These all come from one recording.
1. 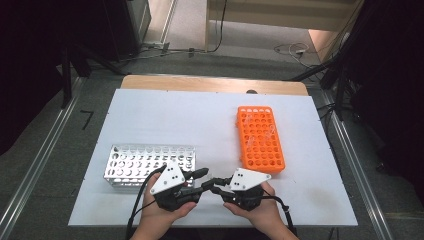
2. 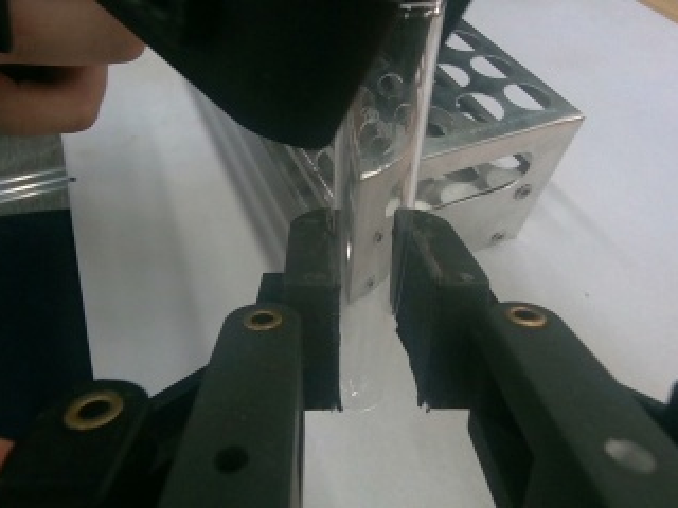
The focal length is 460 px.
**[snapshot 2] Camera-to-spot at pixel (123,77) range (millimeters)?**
306

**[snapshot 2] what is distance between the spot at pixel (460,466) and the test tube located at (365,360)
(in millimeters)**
93

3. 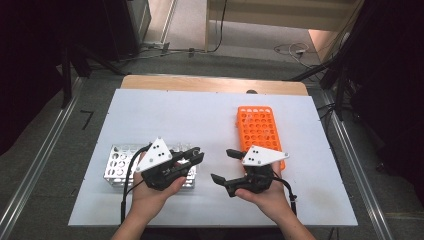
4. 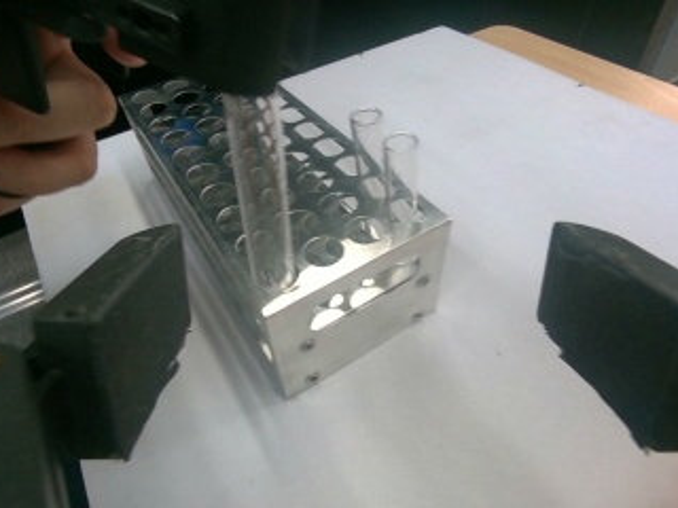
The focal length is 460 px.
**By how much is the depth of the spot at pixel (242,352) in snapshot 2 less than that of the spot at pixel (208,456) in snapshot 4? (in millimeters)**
158

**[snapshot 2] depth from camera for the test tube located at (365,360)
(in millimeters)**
98

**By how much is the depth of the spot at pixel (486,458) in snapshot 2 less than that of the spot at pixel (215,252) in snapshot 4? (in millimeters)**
163

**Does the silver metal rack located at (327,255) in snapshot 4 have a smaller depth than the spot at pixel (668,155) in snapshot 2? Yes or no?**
Yes.

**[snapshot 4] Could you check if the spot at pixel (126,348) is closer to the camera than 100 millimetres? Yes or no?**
Yes.

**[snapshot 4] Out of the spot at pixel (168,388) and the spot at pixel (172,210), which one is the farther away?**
spot at pixel (172,210)

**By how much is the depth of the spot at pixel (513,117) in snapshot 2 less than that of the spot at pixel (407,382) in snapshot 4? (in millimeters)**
69

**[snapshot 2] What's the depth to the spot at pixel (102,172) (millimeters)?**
249

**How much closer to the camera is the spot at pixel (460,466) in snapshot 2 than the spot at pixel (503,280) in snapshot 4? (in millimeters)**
123

